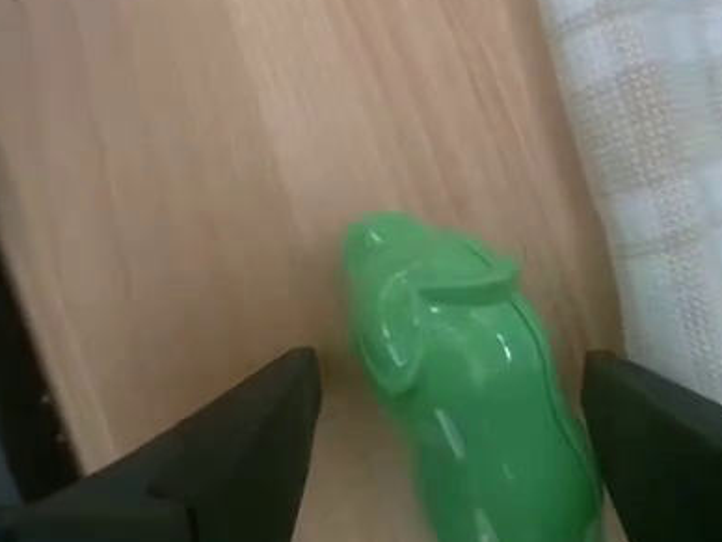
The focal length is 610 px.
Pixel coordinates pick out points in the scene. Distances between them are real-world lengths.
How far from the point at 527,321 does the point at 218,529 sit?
57 mm

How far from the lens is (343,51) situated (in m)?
0.11

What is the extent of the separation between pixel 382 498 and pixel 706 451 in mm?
62

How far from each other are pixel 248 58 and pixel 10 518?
89 mm

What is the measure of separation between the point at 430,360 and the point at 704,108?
6.5 cm

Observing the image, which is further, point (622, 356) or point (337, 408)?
point (337, 408)

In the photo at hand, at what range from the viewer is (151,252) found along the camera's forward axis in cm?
11.1

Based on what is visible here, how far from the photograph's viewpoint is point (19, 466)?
10.8cm

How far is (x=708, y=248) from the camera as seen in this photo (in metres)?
0.10

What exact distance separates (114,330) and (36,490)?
0.100ft

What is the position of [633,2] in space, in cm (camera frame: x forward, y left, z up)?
(9.9, -4.6, 4.6)

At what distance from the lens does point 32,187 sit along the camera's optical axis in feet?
0.36

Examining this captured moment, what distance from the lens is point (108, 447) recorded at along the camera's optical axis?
11.3cm

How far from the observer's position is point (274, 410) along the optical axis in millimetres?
79

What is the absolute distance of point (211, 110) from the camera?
0.360ft

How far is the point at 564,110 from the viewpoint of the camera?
0.11 m

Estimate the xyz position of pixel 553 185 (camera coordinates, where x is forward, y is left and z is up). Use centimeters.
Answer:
(11.1, -3.6, 1.6)

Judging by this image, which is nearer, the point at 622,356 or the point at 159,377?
the point at 622,356

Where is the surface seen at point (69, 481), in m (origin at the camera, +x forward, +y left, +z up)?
(0.112, 0.052, -0.038)

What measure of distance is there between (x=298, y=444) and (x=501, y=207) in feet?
0.18
